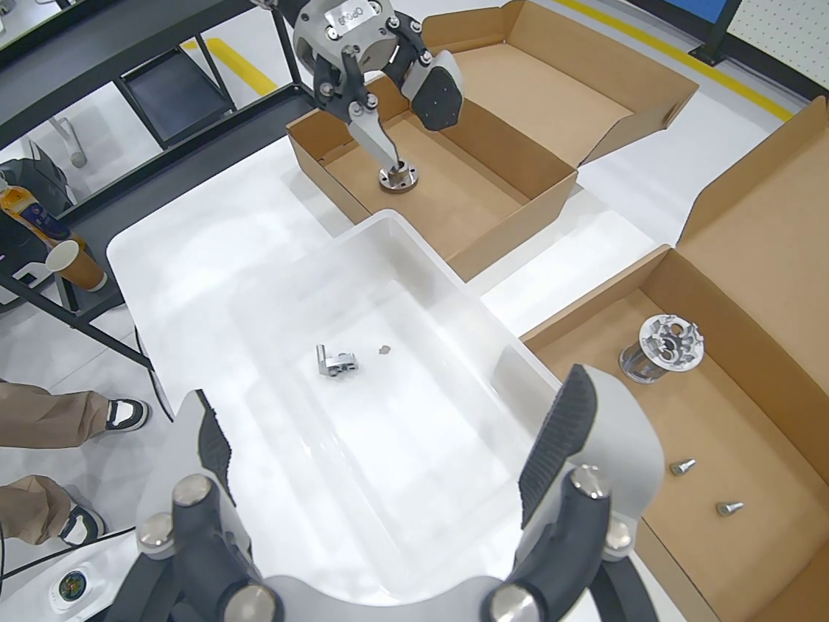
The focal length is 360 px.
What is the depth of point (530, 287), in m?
0.416
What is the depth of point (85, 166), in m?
1.625
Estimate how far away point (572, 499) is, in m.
0.073
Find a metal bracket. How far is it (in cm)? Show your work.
Position in the image: (336, 362)
Endpoints: (317, 358), (353, 369)
Size in the image = √((353 − 317)² + (369 − 358)²) = 38 px
True size ≈ 4.1 cm
Depth = focal length × true size / size in the image = 360 × 4.1 / 38 = 38.8 cm
